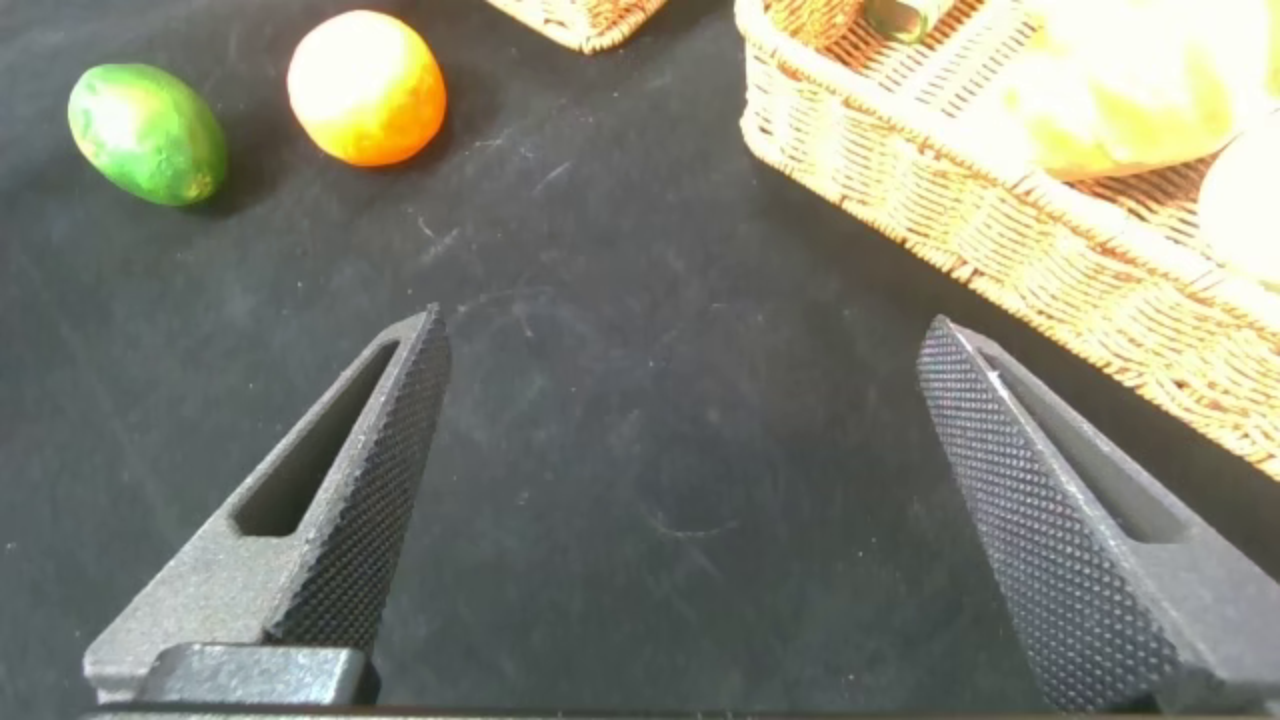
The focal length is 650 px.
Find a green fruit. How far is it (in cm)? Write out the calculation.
Location: (149, 133)
Opposite edges: (113, 181), (185, 85)
Size in pixels = sqrt((185 - 113)^2 + (181 - 85)^2) = 120 px
Actual size ≈ 6.1 cm
Distance from the camera = focal length * actual size / size in pixels = 650 * 6.1 / 120 = 33.0 cm
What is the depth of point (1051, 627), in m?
0.085
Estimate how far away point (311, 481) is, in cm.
9.3
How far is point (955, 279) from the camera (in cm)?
26.4
